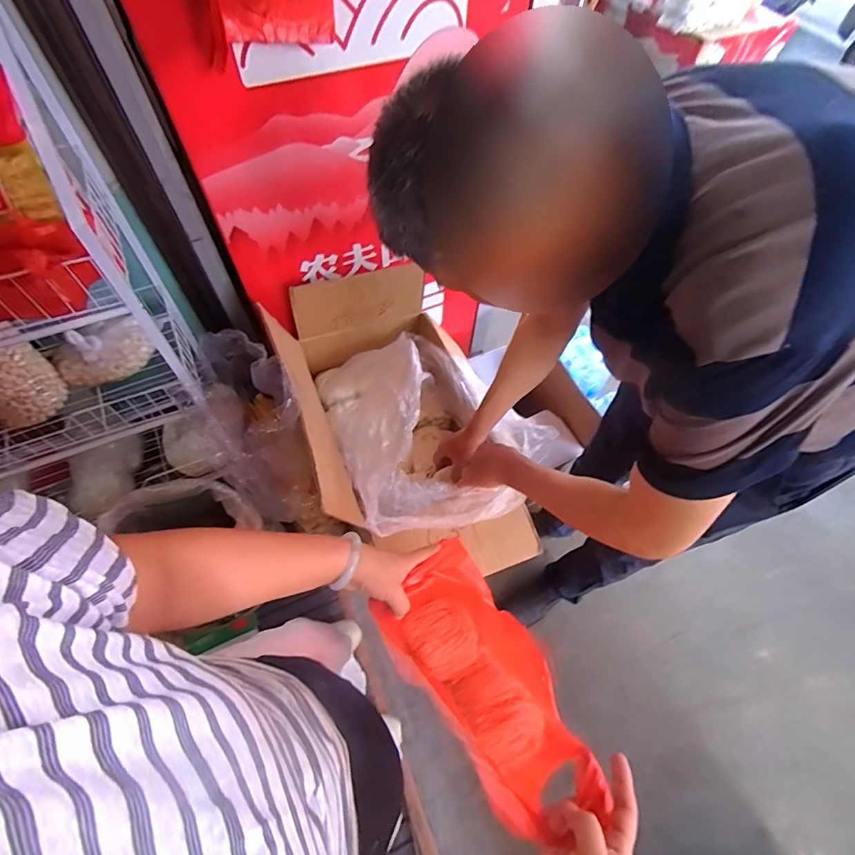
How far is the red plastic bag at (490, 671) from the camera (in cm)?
63.1
